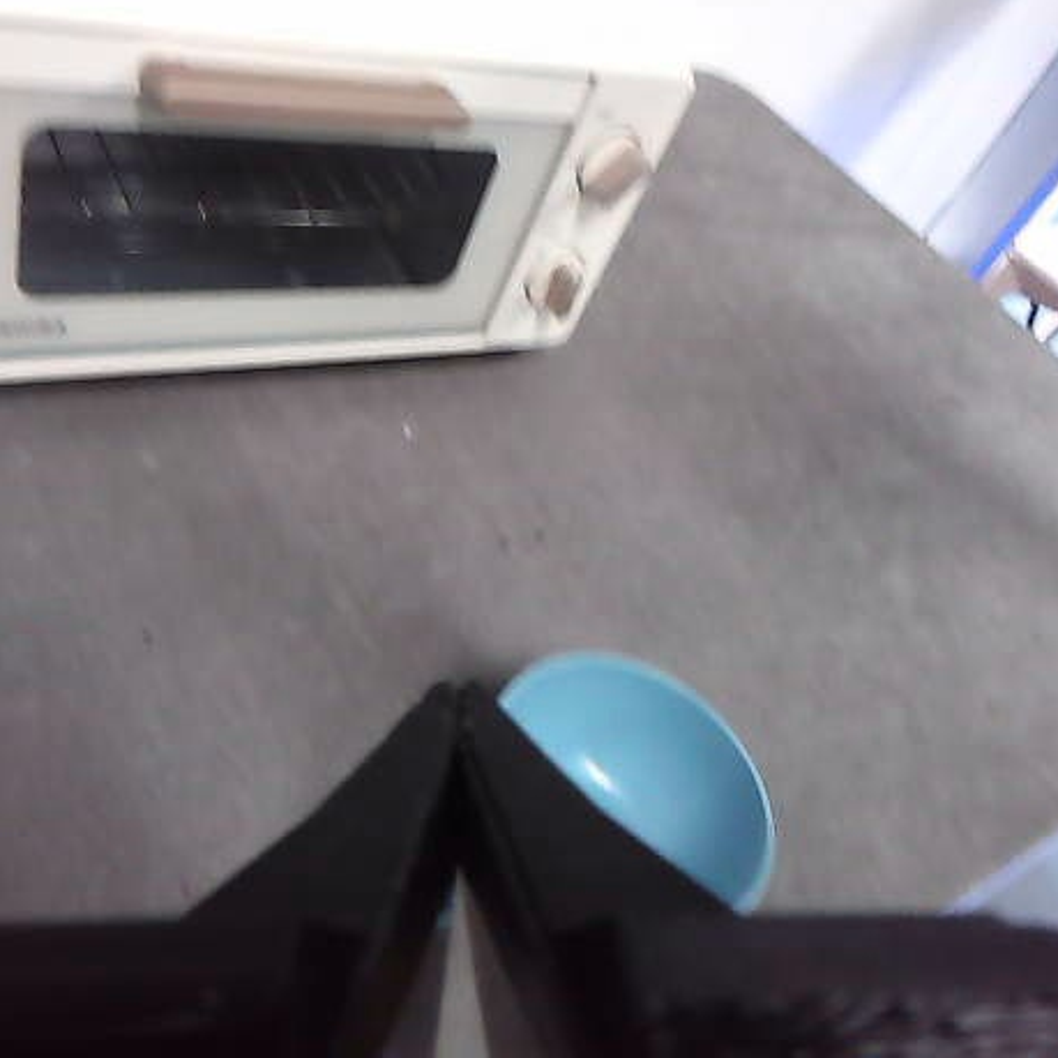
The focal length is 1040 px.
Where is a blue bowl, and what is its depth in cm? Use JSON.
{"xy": [658, 759], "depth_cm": 46.3}
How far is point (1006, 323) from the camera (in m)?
0.930
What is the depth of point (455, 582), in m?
0.521
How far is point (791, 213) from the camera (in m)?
0.936
